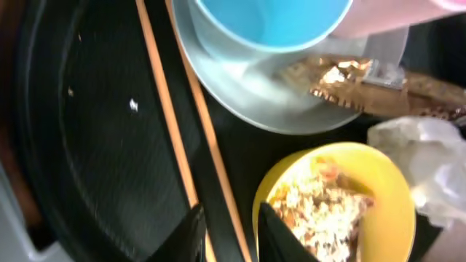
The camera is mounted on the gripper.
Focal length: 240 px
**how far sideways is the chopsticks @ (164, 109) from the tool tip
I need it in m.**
0.050 metres to the left

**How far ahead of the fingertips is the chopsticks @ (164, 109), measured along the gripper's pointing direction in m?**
approx. 0.093 metres

